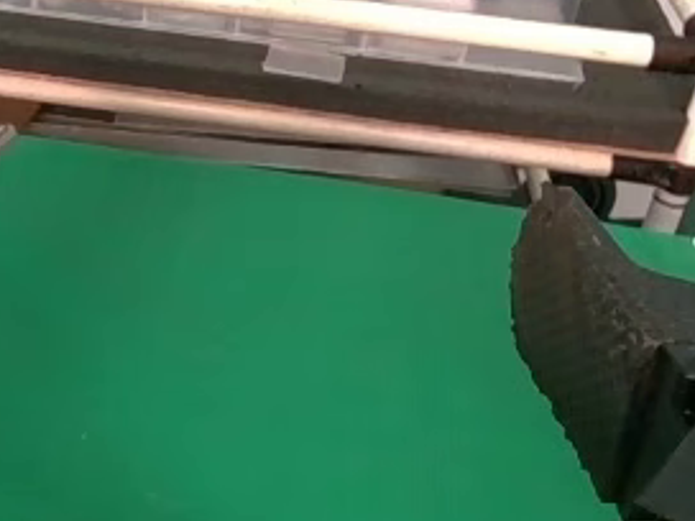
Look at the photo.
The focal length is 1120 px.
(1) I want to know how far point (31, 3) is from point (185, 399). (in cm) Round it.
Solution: 42 centimeters
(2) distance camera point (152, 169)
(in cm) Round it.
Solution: 73 centimeters
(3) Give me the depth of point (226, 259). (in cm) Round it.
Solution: 68 centimeters
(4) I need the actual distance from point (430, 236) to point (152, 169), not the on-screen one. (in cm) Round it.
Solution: 19 centimeters
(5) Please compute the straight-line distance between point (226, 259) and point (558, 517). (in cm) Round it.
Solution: 23 centimeters
